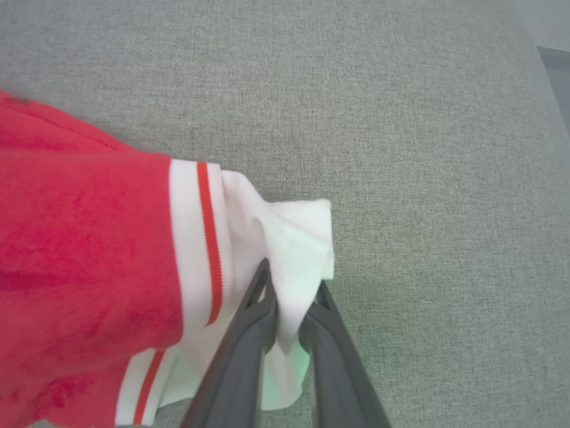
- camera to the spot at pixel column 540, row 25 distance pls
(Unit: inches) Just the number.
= 22.7
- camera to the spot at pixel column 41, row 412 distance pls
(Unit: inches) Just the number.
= 4.5
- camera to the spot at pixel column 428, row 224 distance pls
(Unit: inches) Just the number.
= 6.8
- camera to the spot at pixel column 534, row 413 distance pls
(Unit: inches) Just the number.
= 6.0
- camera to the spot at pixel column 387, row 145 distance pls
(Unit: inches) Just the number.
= 7.2
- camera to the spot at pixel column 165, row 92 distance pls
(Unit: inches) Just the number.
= 6.6
